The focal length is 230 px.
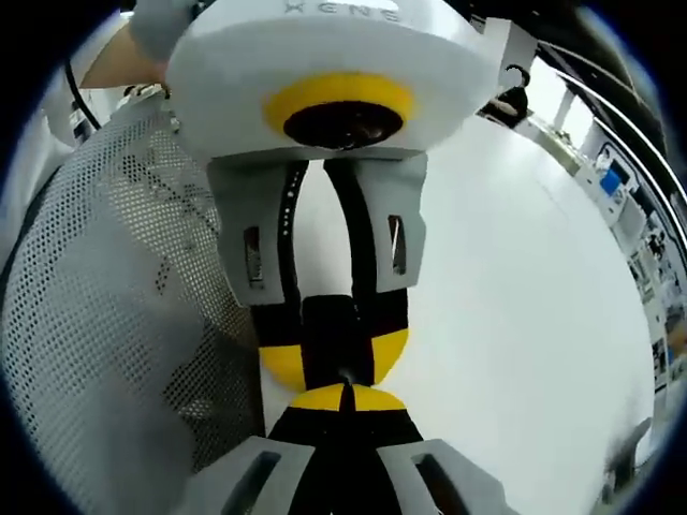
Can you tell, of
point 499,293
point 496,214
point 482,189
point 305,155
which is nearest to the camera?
point 305,155

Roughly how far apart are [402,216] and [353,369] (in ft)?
0.29

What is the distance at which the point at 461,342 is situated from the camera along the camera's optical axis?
15.7cm

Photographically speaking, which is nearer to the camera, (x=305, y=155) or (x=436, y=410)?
(x=305, y=155)

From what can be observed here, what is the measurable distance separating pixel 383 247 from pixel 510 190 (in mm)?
366

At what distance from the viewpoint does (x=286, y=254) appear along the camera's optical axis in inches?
3.48

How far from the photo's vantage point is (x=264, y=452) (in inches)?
1.91

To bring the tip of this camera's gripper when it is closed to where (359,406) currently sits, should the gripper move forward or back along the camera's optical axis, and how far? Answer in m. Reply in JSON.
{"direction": "back", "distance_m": 0.047}

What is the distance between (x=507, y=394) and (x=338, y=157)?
20.8 centimetres

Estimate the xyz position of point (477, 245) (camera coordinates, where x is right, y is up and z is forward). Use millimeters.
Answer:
(143, 32, 214)

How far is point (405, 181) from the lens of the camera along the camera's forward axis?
0.267 ft

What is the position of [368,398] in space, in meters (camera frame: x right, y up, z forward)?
(0.010, -0.053, 0.087)

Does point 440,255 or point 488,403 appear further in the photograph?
point 440,255

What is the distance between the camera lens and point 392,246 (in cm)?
9.5

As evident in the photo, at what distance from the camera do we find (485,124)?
531 mm

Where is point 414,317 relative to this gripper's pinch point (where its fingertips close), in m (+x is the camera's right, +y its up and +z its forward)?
(0.042, 0.023, 0.039)

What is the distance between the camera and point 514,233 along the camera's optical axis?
0.773 ft

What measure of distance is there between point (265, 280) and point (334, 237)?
12.0cm

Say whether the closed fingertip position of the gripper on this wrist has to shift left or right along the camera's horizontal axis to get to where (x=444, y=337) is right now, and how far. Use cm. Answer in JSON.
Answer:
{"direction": "right", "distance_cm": 6.6}

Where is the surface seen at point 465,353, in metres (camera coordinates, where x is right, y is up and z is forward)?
(0.095, -0.062, 0.153)

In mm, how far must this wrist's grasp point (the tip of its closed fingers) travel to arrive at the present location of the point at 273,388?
62

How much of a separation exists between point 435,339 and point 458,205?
6.95 inches

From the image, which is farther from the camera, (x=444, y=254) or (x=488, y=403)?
(x=444, y=254)

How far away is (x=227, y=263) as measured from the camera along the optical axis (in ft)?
0.26

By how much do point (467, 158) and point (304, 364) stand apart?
1.377 ft

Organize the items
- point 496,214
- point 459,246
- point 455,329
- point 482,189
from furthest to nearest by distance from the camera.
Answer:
point 482,189 → point 496,214 → point 459,246 → point 455,329

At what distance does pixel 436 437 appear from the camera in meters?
0.12
